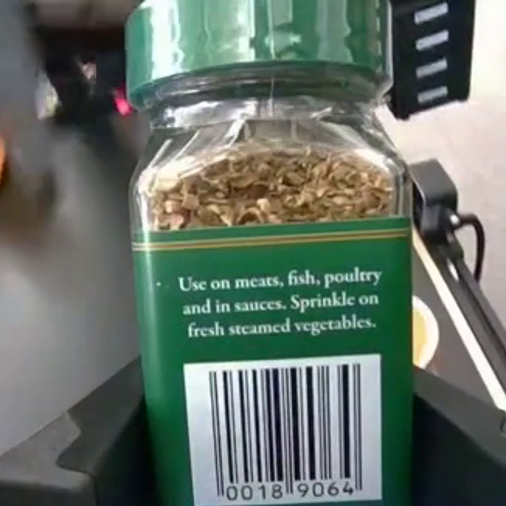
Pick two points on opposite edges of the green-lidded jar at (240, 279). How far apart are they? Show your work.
Actual size ≈ 4.2 cm
Endpoints: (137, 282), (410, 275)
Size in the image = √((410 - 137)² + (282 - 275)²) = 273 px
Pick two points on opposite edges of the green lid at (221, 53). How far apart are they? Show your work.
Actual size ≈ 4.1 cm
Endpoints: (128, 53), (387, 53)
Size in the image = 387 - 128 = 259 px
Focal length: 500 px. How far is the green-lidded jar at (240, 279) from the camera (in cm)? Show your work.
Depth = focal length · actual size / size in the image = 500 · 4.2 / 273 = 7.7 cm
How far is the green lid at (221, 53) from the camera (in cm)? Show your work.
Depth = focal length · actual size / size in the image = 500 · 4.1 / 259 = 7.9 cm
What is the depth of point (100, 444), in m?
0.065
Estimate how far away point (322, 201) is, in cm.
7.5
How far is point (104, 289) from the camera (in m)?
0.514
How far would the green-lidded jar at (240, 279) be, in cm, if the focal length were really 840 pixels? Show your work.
Depth = focal length · actual size / size in the image = 840 · 4.2 / 273 = 12.9 cm
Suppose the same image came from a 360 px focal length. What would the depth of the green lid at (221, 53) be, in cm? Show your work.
Depth = focal length · actual size / size in the image = 360 · 4.1 / 259 = 5.7 cm
